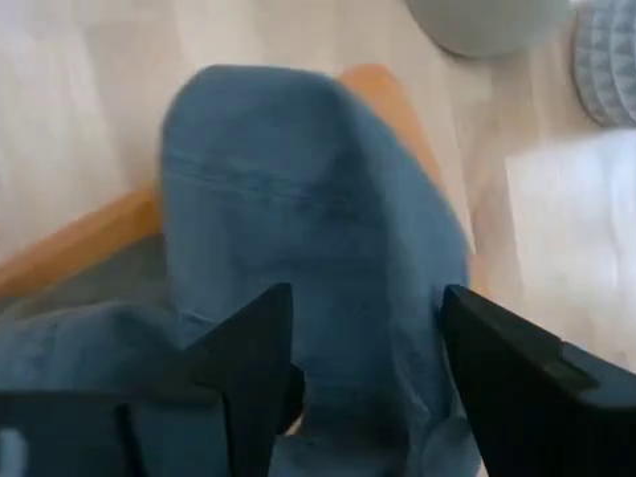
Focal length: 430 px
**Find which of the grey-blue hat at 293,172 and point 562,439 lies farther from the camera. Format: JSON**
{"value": "grey-blue hat at 293,172"}

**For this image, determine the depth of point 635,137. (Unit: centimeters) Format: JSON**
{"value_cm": 43.7}

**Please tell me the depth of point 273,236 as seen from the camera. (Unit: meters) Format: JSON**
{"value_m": 0.141}

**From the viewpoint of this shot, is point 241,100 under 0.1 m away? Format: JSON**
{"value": false}

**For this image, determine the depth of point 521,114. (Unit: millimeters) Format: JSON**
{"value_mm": 361}

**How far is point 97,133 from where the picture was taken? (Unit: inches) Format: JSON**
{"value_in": 8.8}

